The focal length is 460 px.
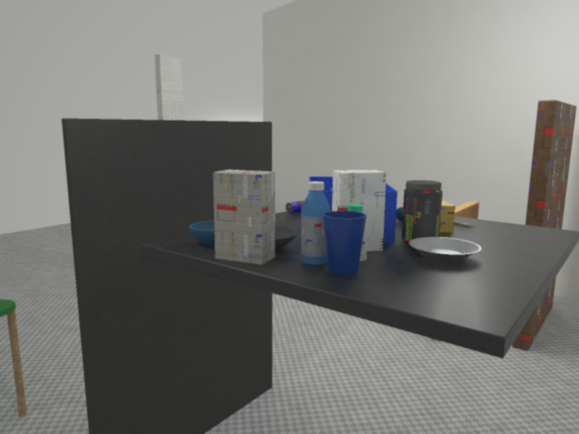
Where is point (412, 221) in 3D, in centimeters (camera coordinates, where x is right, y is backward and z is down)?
(27.6, -104.2, 1.1)

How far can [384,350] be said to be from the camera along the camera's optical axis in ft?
7.625

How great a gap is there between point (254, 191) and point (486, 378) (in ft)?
5.606

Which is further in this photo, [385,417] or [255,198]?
[385,417]

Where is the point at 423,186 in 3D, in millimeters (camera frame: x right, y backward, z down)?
(295, -1020, -66)

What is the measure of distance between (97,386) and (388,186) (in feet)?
3.208

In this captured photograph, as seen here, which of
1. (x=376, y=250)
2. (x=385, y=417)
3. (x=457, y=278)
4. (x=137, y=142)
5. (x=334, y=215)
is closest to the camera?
(x=457, y=278)

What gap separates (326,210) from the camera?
2.915ft

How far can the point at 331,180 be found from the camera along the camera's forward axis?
52.97 inches

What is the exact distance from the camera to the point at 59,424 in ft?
5.700

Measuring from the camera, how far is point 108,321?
1.315 metres

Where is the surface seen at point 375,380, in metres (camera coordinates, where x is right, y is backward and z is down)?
(0.378, -2.046, 0.723)

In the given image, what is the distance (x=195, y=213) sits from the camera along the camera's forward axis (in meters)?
1.523

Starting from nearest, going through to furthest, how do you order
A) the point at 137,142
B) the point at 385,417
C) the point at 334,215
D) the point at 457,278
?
the point at 457,278, the point at 334,215, the point at 137,142, the point at 385,417

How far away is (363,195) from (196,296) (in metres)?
0.828

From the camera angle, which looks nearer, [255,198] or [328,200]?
[255,198]

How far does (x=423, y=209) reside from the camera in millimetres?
1026

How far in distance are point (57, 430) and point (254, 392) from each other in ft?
2.418

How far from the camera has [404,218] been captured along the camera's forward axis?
106.1cm

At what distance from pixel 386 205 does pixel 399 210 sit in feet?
0.871

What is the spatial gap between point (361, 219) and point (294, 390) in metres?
1.370

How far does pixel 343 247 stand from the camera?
0.822 metres
